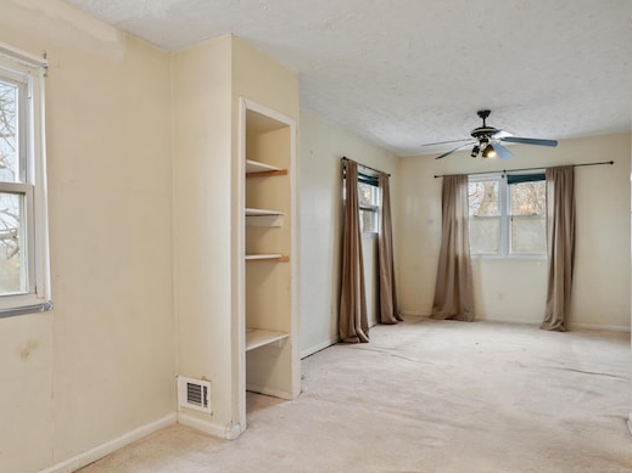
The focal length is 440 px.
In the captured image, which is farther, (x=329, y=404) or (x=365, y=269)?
(x=365, y=269)

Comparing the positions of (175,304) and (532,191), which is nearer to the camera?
(175,304)

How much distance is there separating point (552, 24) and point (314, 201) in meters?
2.61

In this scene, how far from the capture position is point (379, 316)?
600 centimetres

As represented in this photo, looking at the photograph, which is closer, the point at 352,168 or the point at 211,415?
the point at 211,415

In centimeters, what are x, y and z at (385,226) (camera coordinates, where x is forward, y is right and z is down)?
(596, 94, -13)

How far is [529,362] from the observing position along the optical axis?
4110mm

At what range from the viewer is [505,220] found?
6285 millimetres

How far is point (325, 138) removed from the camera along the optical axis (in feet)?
16.0

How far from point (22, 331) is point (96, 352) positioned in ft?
1.37

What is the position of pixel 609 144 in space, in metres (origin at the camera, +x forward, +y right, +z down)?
(5.63, 3.68, -1.15)

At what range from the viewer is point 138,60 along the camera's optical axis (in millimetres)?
2677

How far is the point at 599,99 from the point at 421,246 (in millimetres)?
3142

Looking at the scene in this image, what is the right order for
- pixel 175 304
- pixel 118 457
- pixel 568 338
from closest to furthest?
pixel 118 457
pixel 175 304
pixel 568 338

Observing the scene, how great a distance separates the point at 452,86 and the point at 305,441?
9.75 ft

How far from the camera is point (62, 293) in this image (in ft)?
7.28

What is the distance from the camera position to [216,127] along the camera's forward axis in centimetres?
270

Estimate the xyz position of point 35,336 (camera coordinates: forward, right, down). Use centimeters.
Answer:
(209, -137, 49)

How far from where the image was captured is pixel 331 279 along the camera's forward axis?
4972mm

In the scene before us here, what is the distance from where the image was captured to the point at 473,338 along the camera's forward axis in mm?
5120

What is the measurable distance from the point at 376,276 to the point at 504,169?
2.33m

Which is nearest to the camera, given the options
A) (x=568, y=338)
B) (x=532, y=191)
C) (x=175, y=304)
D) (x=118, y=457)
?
(x=118, y=457)

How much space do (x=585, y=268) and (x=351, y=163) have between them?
3.38 meters
